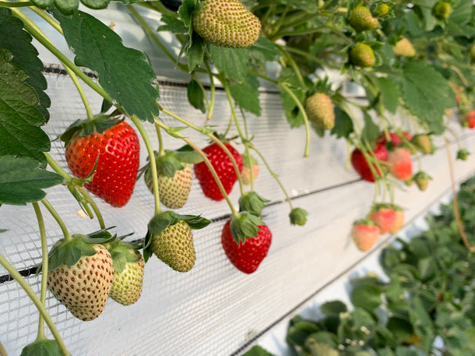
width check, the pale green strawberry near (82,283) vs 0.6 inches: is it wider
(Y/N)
Y.

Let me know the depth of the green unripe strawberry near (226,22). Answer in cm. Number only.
32.6

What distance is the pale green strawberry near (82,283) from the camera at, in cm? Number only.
27.2

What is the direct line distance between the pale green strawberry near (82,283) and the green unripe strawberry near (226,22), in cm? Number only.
14.4

